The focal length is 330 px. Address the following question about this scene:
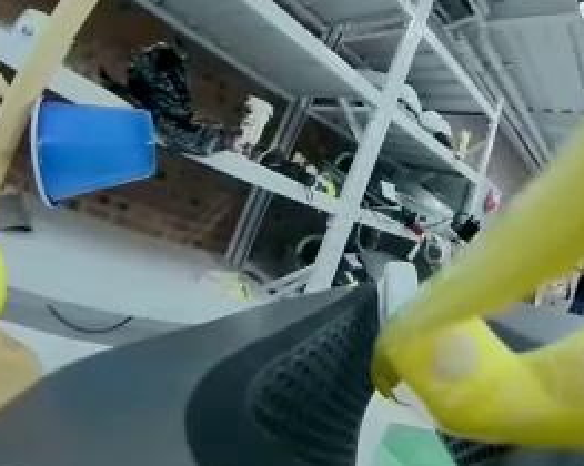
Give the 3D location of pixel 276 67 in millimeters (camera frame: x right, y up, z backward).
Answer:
(-89, 662, -1278)

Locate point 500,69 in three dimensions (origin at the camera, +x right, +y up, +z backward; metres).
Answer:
(1.647, 1.242, -2.092)

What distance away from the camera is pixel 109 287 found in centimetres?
89.2

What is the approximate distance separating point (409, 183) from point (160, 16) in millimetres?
1452

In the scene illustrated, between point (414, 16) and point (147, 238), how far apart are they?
1.450m

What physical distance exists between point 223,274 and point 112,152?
1.038m

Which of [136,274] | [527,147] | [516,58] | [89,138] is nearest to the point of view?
[89,138]

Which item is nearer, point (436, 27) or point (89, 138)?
point (89, 138)

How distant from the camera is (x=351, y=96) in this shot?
47.32 inches

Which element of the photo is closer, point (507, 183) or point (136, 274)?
point (136, 274)

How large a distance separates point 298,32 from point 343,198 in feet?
1.940

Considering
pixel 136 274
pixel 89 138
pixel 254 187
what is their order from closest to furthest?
1. pixel 89 138
2. pixel 136 274
3. pixel 254 187

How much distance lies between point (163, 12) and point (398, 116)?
1.049 metres

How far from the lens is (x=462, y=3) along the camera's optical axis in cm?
167.7

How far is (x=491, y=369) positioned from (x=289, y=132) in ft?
5.462

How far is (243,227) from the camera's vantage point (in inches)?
66.22

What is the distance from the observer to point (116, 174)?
0.757 ft

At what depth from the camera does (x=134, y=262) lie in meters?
1.130

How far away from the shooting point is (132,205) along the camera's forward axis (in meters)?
1.451

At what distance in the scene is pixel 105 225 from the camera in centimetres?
135.1

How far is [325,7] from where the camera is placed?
1.375m

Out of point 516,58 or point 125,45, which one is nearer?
point 125,45

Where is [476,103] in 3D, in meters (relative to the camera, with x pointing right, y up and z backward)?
(1.061, 0.719, -1.641)
